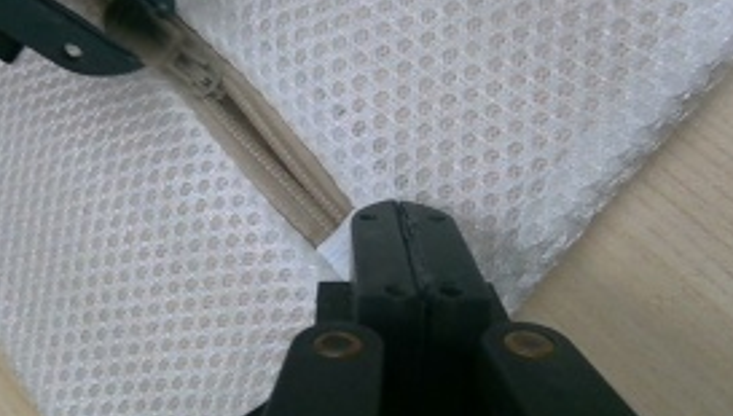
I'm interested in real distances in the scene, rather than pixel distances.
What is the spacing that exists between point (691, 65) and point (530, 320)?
0.168 feet

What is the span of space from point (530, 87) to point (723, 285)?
0.154 feet

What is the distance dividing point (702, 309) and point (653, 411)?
19 millimetres

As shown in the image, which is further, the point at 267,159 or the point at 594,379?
the point at 267,159

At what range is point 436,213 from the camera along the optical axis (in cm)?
10.1

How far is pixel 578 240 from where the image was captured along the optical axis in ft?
0.35

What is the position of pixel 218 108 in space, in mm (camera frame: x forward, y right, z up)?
(124, -32, 21)

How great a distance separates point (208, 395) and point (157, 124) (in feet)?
0.20

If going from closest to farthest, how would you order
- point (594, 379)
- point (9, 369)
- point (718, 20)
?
point (594, 379)
point (718, 20)
point (9, 369)

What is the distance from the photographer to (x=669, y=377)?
0.10 metres

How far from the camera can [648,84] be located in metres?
0.10

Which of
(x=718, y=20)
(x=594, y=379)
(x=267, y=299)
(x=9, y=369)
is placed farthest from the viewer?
(x=9, y=369)

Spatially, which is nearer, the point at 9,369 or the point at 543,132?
the point at 543,132

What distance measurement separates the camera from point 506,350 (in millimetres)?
66

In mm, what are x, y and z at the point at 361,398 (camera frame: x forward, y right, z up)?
(58, -1, -19)

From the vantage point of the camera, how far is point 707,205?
100mm

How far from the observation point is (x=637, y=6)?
0.337 ft

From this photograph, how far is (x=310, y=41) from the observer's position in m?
0.12

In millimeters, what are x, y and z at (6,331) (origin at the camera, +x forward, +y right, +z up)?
(139, -88, -30)

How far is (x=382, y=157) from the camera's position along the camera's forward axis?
0.11m

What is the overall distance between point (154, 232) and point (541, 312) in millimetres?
82

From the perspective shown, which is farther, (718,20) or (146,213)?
(146,213)

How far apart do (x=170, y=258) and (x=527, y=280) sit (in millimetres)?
74
